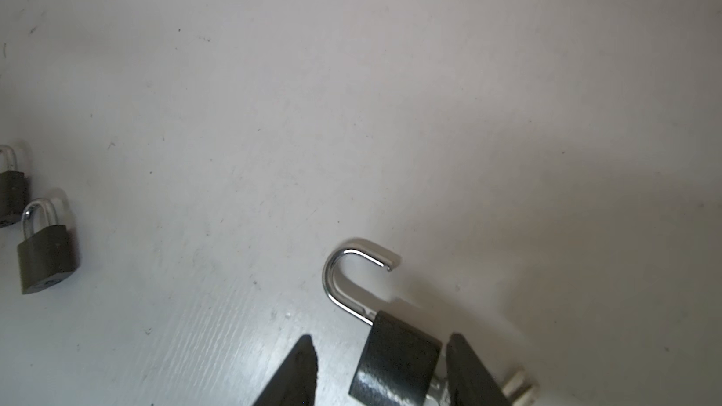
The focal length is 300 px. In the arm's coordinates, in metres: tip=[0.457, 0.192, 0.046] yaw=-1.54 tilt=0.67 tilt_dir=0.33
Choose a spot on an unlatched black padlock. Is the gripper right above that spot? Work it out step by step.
Unlatched black padlock: pixel (395, 378)
Going straight down, the gripper lands at: (393, 326)
Error right in the image ≈ 0.000 m
Error up in the image ≈ -0.018 m
Image right, in the arm's axes = (cos(yaw), sin(yaw)) = (cos(-1.54), sin(-1.54)) = (0.031, -1.000)
Image up, in the arm's axes = (-sin(yaw), cos(yaw)) = (1.000, 0.031)
Move = error right × image right + error up × image up = 0.000 × (0.031, -1.000) + (-0.018) × (1.000, 0.031) = (-0.018, -0.001) m
Target = tip + move = (0.457, 0.192) + (-0.018, -0.001) = (0.439, 0.191) m
Length of the move = √((-0.018)² + (-0.001)²) = 0.018 m
Lined up (within 0.02 m)? 0.018 < 0.02, so yes
